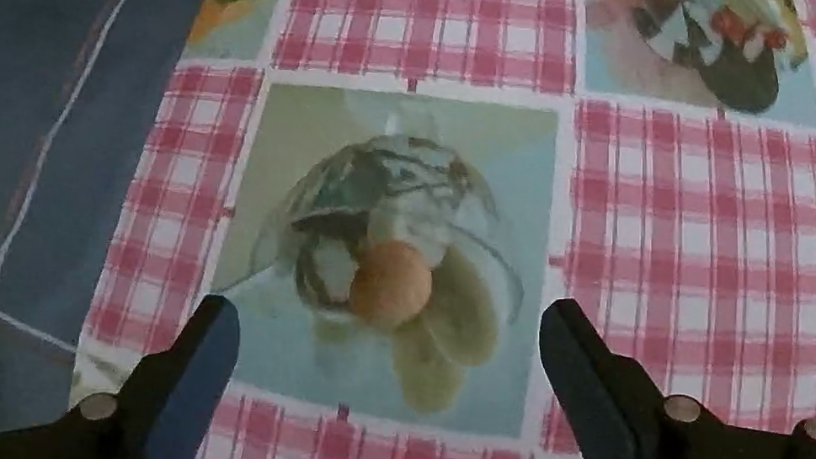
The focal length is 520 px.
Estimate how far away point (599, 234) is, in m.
0.16
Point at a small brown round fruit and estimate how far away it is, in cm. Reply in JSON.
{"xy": [392, 284], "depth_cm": 15.0}
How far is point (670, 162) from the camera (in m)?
0.17
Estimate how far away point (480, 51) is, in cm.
19.8
